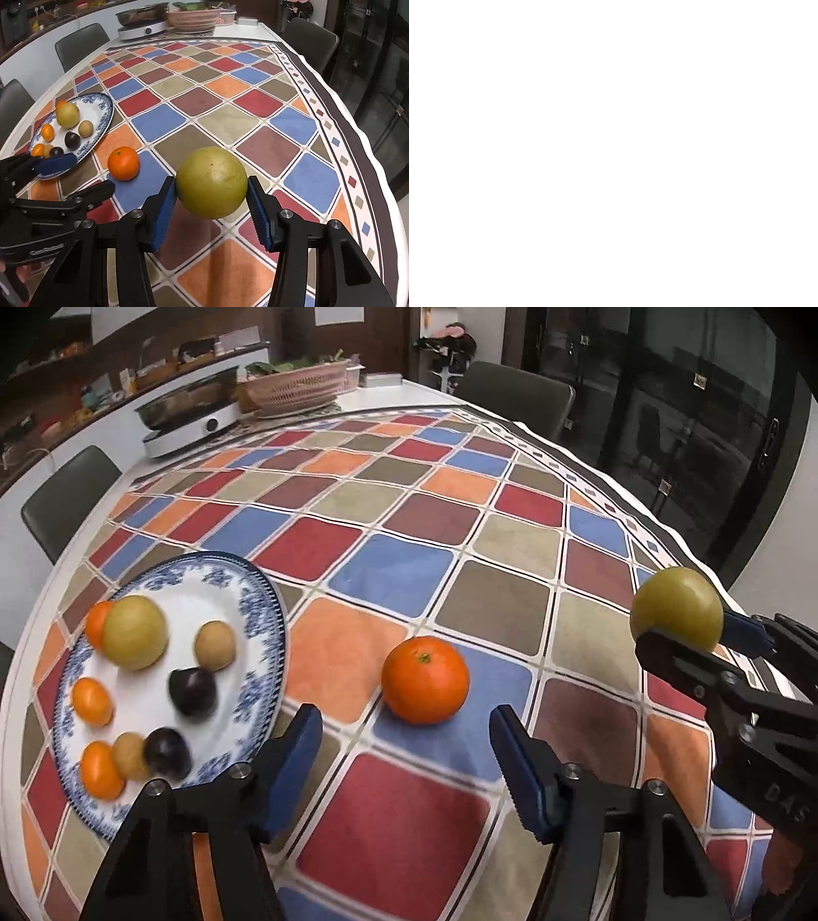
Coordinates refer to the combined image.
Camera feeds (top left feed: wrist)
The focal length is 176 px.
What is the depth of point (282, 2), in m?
1.52
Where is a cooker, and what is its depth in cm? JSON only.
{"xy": [142, 29], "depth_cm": 60.6}
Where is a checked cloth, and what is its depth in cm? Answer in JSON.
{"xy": [209, 96], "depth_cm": 30.6}
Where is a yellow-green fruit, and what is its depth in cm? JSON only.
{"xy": [212, 182], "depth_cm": 9.5}
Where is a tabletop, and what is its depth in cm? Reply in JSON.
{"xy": [262, 29], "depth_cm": 75.8}
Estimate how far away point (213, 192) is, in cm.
9.4
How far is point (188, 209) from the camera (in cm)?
10.7
